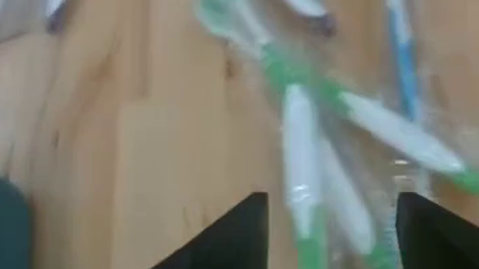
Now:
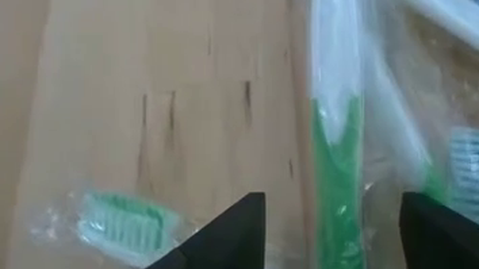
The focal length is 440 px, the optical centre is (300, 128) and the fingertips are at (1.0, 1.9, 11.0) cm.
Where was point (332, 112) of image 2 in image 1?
[303, 217]
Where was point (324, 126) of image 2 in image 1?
[298, 227]
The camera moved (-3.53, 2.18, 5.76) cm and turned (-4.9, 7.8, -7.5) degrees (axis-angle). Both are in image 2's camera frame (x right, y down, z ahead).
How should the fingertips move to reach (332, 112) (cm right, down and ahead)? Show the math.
Same point in image 1: (303, 217)
Lens distortion: small
With the camera's turn undone = (303, 217) rotated by (4.9, -7.8, 7.5) degrees = (234, 175)
Shift in x = 234 - 332 = -98 px
Pixels from centre = 234 - 300 = -66 px
Depth = (focal length * move right - pixels from centre * move ahead) / shift = (440 * (-3.53) - (-66) * 5.76) / (-98) = (-1553.2 - (-380.16)) / (-98) = -1173.04 / (-98) = 12.0 cm
Right of the camera = (x - centre x) * depth / focal length = (332 - 300) * 12.0 / 440 = 0.9 cm
Down from the camera = (y - centre y) * depth / focal length = (112 - 128) * 12.0 / 440 = -0.4 cm
Offset = (right, down, depth) - fingertips = (0.9, -0.4, 12.0) - (1.0, 1.9, 11.0) = (-0.1, -2.3, 1.0) cm
Between the fingers? no
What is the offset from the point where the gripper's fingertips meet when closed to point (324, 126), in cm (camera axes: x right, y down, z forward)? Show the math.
Same point in image 1: (298, 227)
Lens distortion: small
With the camera's turn undone = (298, 227) rotated by (4.9, -7.8, 7.5) degrees = (228, 184)
Shift in x = 228 - 324 = -96 px
Pixels from centre = 228 - 300 = -72 px
Depth = (focal length * move right - pixels from centre * move ahead) / shift = (440 * (-3.53) - (-72) * 5.76) / (-96) = (-1553.2 - (-414.72)) / (-96) = -1138.48 / (-96) = 11.9 cm
Right of the camera = (x - centre x) * depth / focal length = (324 - 300) * 11.9 / 440 = 0.6 cm
Down from the camera = (y - centre y) * depth / focal length = (126 - 128) * 11.9 / 440 = -0.1 cm
Offset = (right, down, depth) - fingertips = (0.6, -0.1, 11.9) - (1.0, 1.9, 11.0) = (-0.4, -2.0, 0.9) cm
Between the fingers? no
